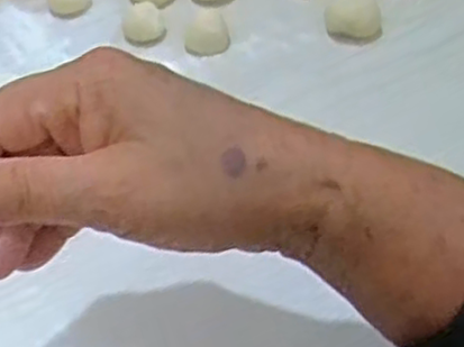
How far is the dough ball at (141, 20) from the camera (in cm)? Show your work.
Opposite edges: (121, 24), (165, 24)
True span ≈ 2.6 cm
Apparent span = 165 - 121 = 44 px
Focal length ≈ 800 px
Depth = focal length * true span / apparent span = 800 * 2.6 / 44 = 47.3 cm
